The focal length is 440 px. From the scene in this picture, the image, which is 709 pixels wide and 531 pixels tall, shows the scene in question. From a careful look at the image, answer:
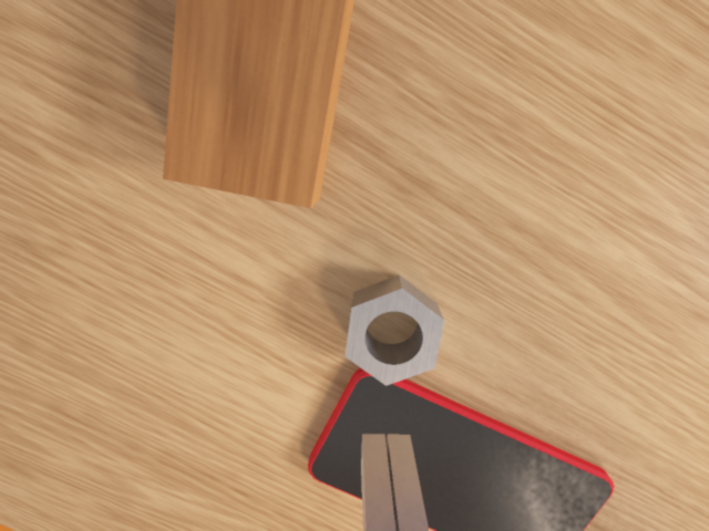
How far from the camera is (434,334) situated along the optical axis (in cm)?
18.1

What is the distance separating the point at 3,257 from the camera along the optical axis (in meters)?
0.200

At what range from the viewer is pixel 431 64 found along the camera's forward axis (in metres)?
0.173

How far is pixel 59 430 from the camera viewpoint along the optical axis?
0.224 m

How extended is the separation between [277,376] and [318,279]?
5.4cm

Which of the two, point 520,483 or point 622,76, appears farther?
point 520,483

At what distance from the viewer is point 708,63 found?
0.170 metres

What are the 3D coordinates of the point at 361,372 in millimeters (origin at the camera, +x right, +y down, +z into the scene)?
(3, 49, 202)

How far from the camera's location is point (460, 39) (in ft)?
0.559

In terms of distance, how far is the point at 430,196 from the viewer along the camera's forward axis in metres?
0.187

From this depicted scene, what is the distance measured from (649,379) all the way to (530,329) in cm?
6.3

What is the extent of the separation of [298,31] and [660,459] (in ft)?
0.831

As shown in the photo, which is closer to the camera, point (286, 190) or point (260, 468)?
point (286, 190)

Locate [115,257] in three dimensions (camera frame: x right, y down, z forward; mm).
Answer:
(-108, -4, 198)

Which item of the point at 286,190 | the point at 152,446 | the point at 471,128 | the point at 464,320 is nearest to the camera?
the point at 286,190

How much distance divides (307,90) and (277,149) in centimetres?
2.2

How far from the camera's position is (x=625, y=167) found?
0.593 ft
